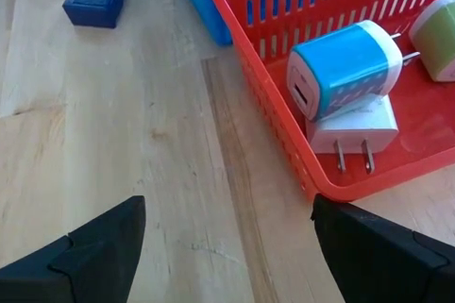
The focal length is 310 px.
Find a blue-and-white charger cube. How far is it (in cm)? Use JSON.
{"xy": [344, 65], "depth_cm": 11.8}
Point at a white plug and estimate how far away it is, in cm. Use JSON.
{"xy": [354, 132], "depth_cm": 13.5}
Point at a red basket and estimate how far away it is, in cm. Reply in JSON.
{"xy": [452, 115], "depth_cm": 15.9}
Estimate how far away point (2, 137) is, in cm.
18.6
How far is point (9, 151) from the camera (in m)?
0.181
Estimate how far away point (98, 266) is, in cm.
6.9
